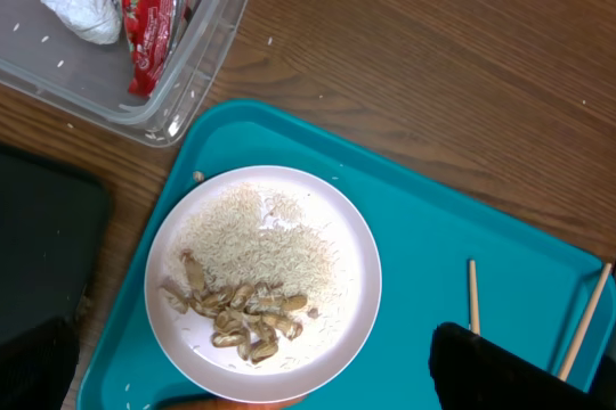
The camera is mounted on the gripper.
1. If you push the white tissue sideways from its left side, as seen from the camera, does it move toward the gripper or away from the gripper?
A) toward the gripper
B) away from the gripper
A)
2. The white tissue sits toward which compass direction, west or east, if this photo was taken with the camera level and looking north?
A) east
B) west
B)
